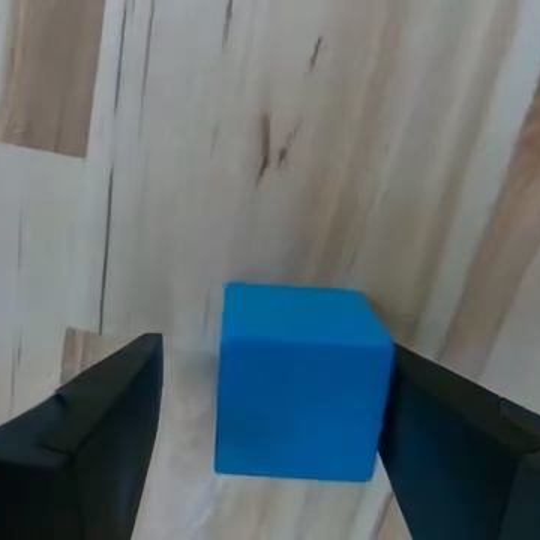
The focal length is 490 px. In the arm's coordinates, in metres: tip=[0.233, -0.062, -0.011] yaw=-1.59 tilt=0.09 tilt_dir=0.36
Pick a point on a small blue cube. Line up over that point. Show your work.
Small blue cube: at (300, 384)
Going straight down, the gripper lands at: (270, 359)
Gap right in the image ≈ 0.005 m
Gap up in the image ≈ 0.005 m (measured parallel to the ground, though from here the point appears below the landing spot)
Image right, in the arm's axes = (cos(yaw), sin(yaw)) = (cos(-1.59), sin(-1.59)) = (-0.019, -1.000)
Image up, in the arm's axes = (-sin(yaw), cos(yaw)) = (1.000, -0.019)
Move = gap right * image right + gap up * image up = 0.005 * (-0.019, -1.000) + 0.005 * (1.000, -0.019) = (0.005, -0.005) m
Goal = tip + move = (0.233, -0.062) + (0.005, -0.005) = (0.238, -0.067) m
Length of the move = sqrt(0.005^2 + (-0.005)^2) = 0.007 m
Lined up already (within 0.02 m)? 0.007 < 0.02, so yes
